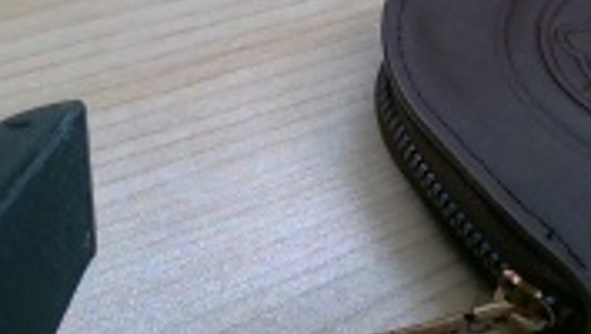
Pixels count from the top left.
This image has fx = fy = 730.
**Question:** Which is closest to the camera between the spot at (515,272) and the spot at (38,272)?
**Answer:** It's the spot at (38,272).

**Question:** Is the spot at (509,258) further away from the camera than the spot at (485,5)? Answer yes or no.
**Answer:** No

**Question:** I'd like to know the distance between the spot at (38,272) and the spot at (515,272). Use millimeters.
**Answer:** About 84 mm.

